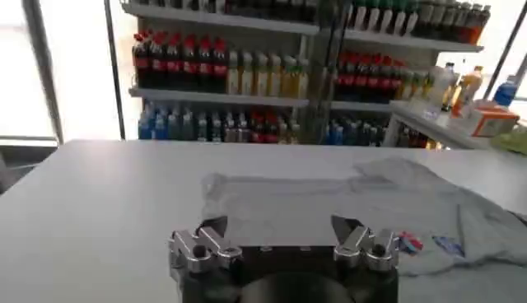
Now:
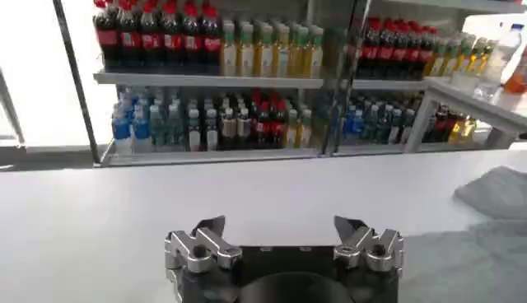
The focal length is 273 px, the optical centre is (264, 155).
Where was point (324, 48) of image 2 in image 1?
[309, 75]
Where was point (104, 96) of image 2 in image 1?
[134, 106]
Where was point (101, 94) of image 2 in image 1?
[132, 104]
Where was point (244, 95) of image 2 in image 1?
[246, 111]
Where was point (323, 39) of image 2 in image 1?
[309, 69]
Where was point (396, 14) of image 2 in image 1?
[376, 49]
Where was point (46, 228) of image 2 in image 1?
[118, 162]
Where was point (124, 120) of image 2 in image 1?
[148, 126]
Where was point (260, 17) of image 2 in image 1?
[260, 51]
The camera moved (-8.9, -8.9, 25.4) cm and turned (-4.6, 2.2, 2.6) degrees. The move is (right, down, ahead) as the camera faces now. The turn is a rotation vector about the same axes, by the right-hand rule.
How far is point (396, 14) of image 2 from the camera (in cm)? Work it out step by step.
Same point in image 1: (376, 49)
Lens distortion: small
Without the rotation = (376, 49) rotated by (4.6, -2.2, -2.6) degrees = (362, 20)
Disparity in x = 362 − 396 = -34 px
Pixels from centre = 362 − 264 = 98 px
Depth = (focal length × move right − pixels from centre × move ahead) ÷ disparity = (273 × (-8.9) − 98 × 25.4) ÷ (-34) = (-2429.7 − 2489.2) ÷ (-34) = -4918.9 ÷ (-34) = 144.7 cm
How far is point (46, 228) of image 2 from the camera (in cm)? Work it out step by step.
Same point in image 1: (118, 162)
Lens distortion: small
Without the rotation = (118, 162) rotated by (4.6, -2.2, -2.6) degrees = (104, 147)
Disparity in y = 147 − 228 = -81 px
Pixels from centre = 147 − 155 = -8 px
Depth = (focal length × move down − pixels from centre × move ahead) ÷ disparity = (273 × (-8.9) − (-8) × 25.4) ÷ (-81) = (-2429.7 − (-203.2)) ÷ (-81) = -2226.5 ÷ (-81) = 27.5 cm
